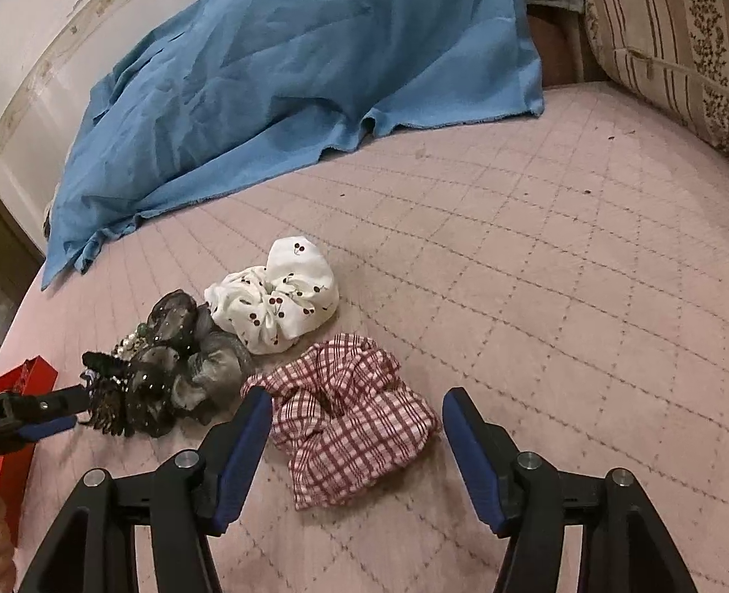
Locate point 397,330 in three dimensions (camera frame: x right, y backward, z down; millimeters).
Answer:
(18, -189, 19)

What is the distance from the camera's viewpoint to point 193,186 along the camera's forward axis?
44.5 centimetres

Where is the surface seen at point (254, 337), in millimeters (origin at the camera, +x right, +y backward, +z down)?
(-64, -191, 24)

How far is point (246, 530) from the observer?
0.432 ft

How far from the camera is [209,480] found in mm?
67

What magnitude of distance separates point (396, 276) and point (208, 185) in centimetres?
36.4

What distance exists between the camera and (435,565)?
3.97 inches

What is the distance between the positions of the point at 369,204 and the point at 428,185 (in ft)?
0.17

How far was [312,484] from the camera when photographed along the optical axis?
0.12 m

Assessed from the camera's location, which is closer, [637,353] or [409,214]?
[637,353]

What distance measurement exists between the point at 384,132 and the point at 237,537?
414 mm

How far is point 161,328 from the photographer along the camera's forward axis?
18.7 centimetres

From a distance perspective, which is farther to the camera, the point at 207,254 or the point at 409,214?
the point at 207,254

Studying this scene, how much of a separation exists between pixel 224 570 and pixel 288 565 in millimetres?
38

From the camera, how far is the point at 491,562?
0.10m

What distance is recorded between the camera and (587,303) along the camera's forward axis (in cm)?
15.6

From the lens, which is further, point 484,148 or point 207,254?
point 207,254

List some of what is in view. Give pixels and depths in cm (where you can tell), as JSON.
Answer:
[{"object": "white cherry-print scrunchie", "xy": [275, 304], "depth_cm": 18.1}, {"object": "striped floral cushion", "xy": [694, 44]}, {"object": "blue cloth", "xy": [302, 50], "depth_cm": 33.8}, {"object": "red checked scrunchie", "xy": [346, 420], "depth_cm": 12.2}]
